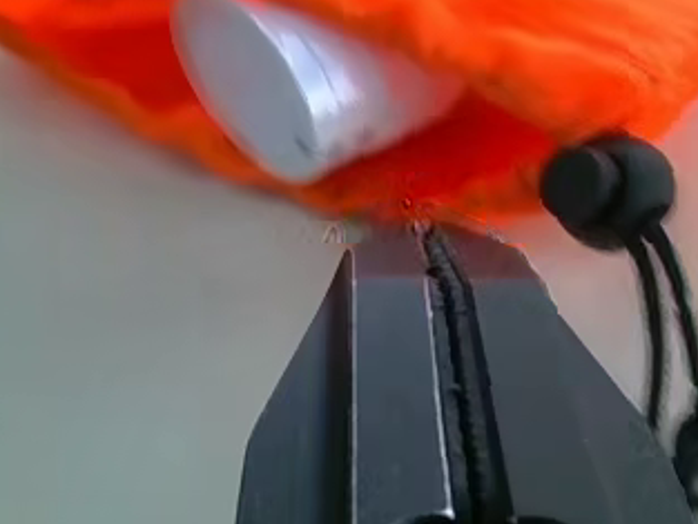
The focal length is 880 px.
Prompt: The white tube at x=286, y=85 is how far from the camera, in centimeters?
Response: 13.0 cm.

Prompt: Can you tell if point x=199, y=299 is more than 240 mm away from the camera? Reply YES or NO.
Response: NO.

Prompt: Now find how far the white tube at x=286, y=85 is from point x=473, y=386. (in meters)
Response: About 0.075 m apart.

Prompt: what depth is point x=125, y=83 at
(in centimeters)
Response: About 16.2 cm from the camera.

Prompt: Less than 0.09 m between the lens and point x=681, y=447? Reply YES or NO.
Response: NO.

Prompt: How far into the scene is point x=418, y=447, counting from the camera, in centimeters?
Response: 6.3 cm from the camera.

